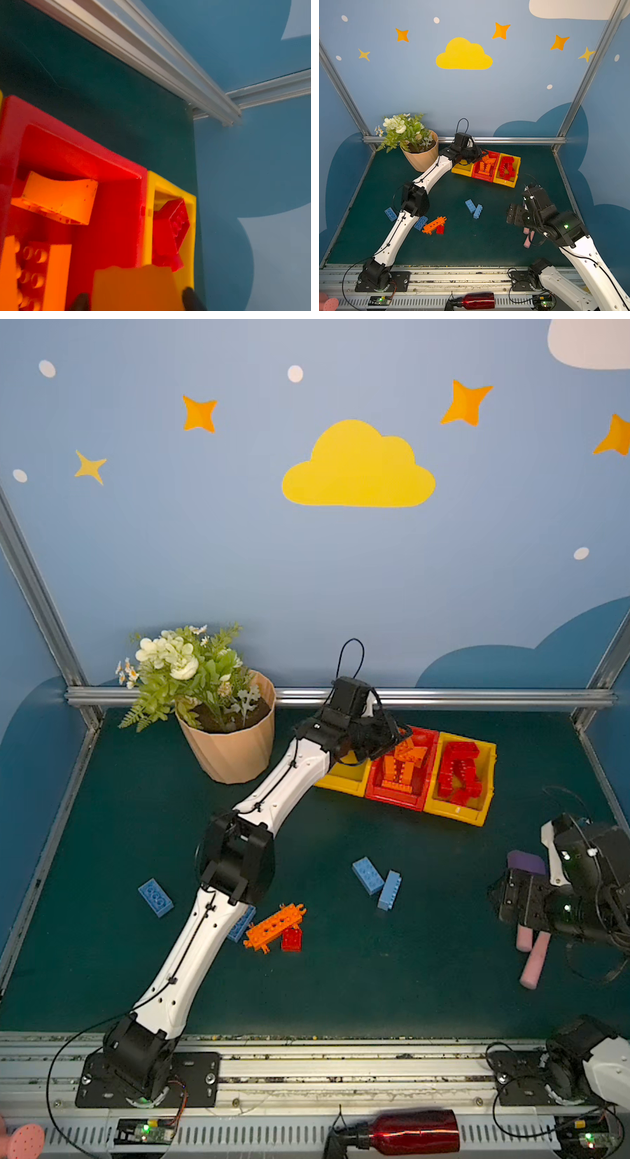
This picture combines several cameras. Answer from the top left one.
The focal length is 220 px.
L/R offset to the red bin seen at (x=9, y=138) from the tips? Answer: left 5.2 centimetres
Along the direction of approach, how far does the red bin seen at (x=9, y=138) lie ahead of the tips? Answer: 3.1 centimetres
